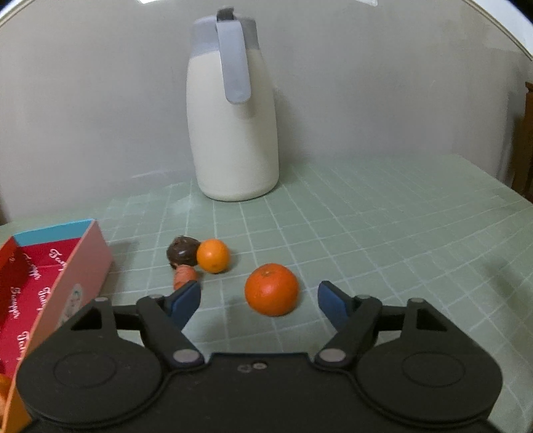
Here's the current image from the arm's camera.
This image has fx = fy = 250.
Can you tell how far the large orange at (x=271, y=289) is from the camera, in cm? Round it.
Approximately 17 centimeters.
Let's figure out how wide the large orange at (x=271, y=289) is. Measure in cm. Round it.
It's about 4 centimeters across.
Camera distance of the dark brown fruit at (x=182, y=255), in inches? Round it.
Looks like 9 inches.
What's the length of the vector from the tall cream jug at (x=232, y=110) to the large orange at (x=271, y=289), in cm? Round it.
I'd say 21 centimeters.
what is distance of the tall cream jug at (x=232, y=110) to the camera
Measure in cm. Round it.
About 27 centimeters from the camera.
